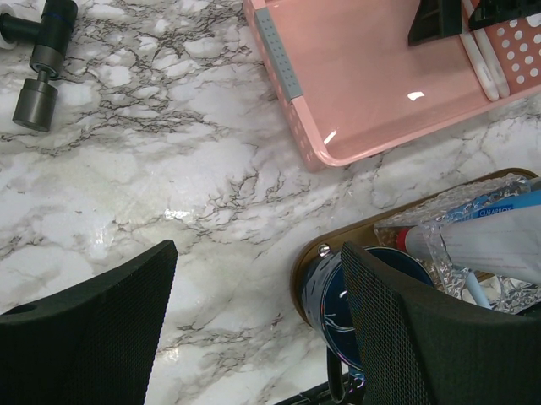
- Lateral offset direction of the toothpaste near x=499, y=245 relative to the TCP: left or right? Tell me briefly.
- Right, no doubt.
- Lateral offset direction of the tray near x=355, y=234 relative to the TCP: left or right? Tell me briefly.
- Right, no doubt.
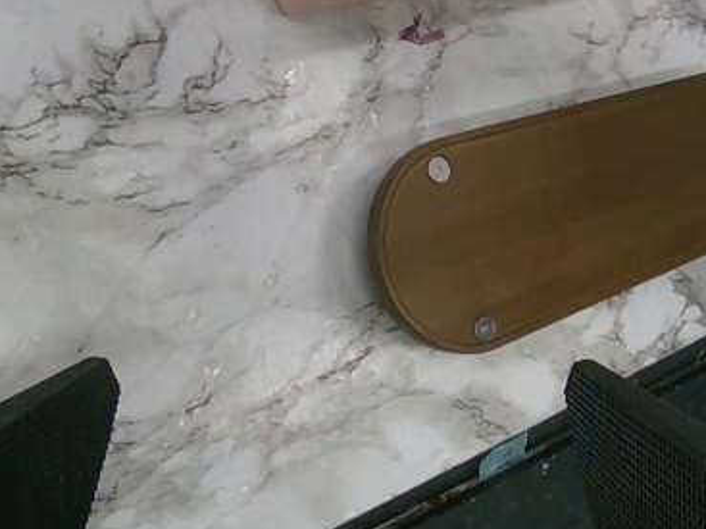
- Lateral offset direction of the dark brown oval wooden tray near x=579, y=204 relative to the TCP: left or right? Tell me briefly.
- Right, no doubt.
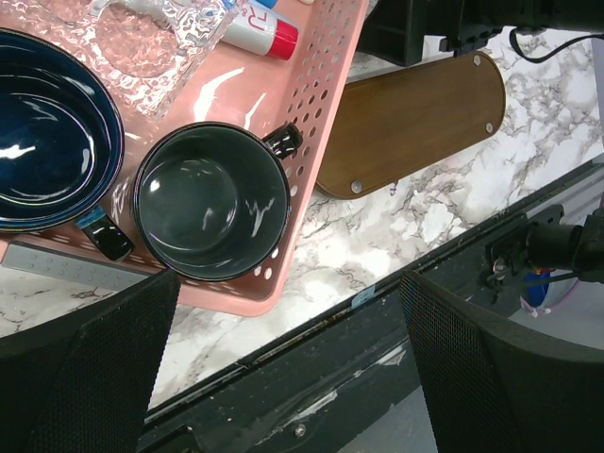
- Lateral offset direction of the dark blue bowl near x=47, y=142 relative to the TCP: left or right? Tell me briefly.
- Left, no doubt.
